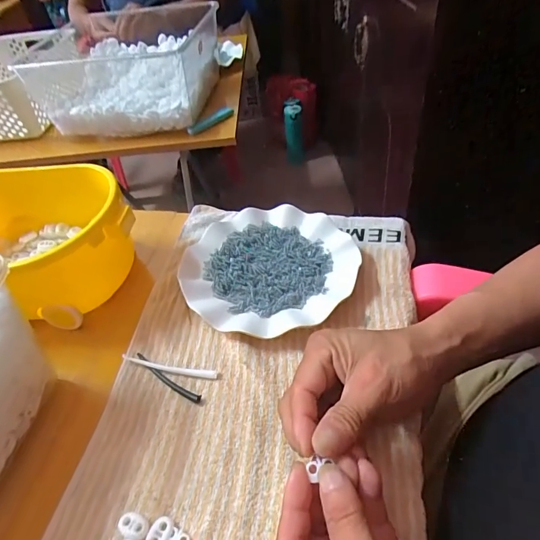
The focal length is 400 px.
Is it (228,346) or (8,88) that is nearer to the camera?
(228,346)

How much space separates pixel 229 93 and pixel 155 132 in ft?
0.930

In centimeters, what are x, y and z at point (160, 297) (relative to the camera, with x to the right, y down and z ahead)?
(-11.9, 3.0, 43.4)

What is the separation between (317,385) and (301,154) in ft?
4.403

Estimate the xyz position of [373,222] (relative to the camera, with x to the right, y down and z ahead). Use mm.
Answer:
(125, -57, 483)

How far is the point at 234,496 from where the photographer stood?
0.959ft

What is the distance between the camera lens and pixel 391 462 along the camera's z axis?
0.969 ft

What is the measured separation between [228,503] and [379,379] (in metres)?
0.145

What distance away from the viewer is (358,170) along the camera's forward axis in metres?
1.544

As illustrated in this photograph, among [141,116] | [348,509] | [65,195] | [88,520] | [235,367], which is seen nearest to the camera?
[348,509]

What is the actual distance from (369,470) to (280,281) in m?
0.211

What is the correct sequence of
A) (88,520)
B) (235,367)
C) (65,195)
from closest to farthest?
(88,520), (235,367), (65,195)

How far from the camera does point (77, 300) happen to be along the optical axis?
402 millimetres

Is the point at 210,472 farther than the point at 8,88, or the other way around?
the point at 8,88

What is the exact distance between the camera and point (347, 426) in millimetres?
254

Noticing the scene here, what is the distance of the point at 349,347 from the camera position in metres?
0.281

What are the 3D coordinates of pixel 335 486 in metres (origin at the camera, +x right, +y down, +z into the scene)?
(0.038, 0.125, 0.231)

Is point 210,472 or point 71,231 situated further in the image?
point 71,231

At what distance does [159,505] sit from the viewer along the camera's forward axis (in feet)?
0.963

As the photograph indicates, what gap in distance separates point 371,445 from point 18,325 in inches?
11.41

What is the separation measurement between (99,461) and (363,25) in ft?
2.570

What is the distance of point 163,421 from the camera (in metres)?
0.336

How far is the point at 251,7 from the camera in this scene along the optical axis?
1.581 m
